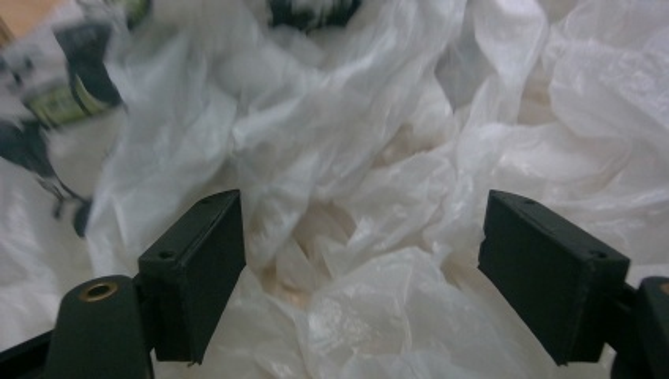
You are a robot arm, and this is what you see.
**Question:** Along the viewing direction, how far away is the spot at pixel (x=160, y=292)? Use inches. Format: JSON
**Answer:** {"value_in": 2.7}

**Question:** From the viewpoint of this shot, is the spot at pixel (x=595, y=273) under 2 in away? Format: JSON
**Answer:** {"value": false}

